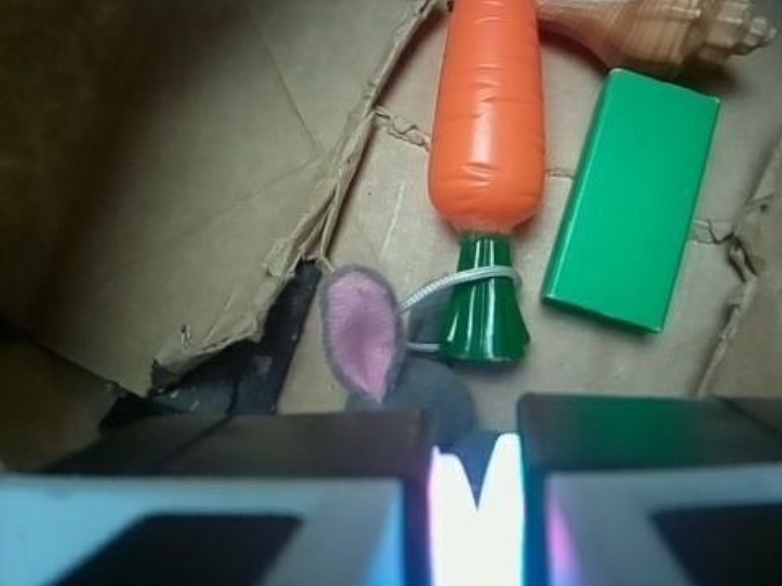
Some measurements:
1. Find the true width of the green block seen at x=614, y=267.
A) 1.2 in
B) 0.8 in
A)
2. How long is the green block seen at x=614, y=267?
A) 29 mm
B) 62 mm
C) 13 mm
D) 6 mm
B)
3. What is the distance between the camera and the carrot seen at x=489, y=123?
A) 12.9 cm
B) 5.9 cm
A)
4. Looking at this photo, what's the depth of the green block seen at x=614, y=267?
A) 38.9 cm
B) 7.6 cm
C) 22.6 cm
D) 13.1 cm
D)
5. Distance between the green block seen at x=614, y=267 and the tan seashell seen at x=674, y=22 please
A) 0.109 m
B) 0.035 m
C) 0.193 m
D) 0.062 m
D)
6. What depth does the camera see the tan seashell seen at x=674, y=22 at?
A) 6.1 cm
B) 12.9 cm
B)
